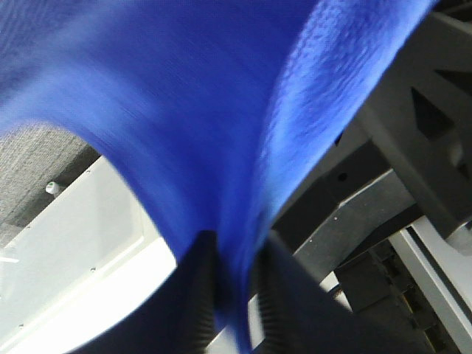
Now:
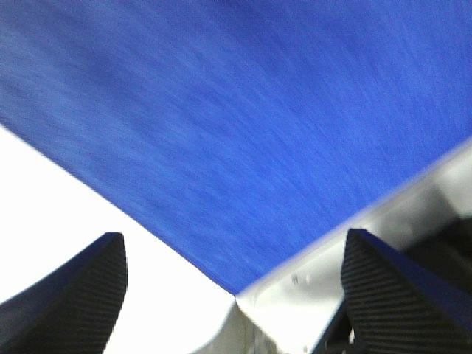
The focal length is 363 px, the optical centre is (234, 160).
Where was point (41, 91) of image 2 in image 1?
out of view
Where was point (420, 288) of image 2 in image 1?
on the gripper
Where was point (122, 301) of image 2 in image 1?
on the gripper
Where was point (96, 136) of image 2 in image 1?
out of view
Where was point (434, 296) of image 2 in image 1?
on the gripper
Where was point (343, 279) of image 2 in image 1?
on the gripper
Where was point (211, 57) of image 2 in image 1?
out of view
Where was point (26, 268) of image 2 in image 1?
out of view
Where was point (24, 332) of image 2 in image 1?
on the gripper
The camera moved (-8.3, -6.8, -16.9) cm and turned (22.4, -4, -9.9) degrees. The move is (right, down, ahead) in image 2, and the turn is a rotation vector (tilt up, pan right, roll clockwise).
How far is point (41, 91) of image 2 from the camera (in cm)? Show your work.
In image 1: out of view, so can't triangulate
Depth by eye ≈ 18.5 cm
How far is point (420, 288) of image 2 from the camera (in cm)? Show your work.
In image 1: it moves with the camera, so can't triangulate
Depth by eye ≈ 8.2 cm
